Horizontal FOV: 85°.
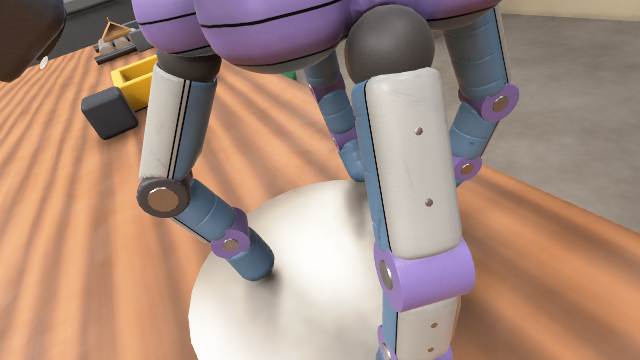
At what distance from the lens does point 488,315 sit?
19.0 centimetres

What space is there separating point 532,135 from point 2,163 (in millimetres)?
1765

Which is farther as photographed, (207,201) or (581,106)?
(581,106)

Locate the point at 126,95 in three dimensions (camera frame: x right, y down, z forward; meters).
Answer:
(-0.331, -0.145, 0.596)

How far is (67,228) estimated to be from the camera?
14.39 inches

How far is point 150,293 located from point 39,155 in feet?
1.504

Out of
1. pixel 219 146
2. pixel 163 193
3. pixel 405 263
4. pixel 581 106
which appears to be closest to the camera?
pixel 405 263

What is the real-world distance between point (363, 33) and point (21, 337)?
330 mm

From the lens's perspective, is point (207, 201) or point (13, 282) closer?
point (207, 201)

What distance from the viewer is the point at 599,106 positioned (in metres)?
1.590

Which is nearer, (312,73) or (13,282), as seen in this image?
(312,73)

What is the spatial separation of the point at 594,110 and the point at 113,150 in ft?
6.228

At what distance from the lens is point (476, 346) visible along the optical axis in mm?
179

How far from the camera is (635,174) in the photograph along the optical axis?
1234mm

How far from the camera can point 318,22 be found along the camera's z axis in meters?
0.081

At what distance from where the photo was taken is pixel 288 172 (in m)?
0.349

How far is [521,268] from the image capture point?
8.16 inches

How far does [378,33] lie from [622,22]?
3.022m

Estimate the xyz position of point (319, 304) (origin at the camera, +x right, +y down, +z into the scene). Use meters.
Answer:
(0.000, 0.064, 0.179)

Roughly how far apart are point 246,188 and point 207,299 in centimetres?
15.4

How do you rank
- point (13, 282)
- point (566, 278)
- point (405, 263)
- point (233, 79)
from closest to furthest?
point (405, 263) → point (566, 278) → point (13, 282) → point (233, 79)

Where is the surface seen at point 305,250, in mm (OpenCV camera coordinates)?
(-9, 43, 211)

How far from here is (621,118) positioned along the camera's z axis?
1.489 meters
